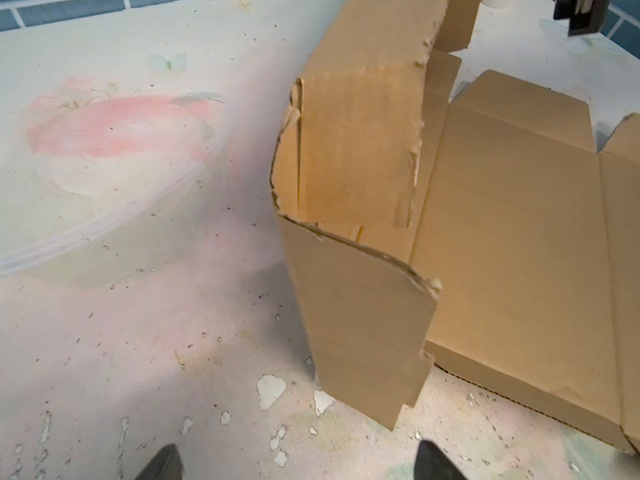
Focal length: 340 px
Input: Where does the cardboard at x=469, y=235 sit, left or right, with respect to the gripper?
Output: Right
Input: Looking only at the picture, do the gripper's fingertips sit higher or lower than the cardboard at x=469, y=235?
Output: Lower
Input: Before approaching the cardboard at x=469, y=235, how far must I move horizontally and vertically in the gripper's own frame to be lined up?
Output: Right: 140 mm, down: 27 mm
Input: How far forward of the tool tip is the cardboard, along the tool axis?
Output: ~190 mm
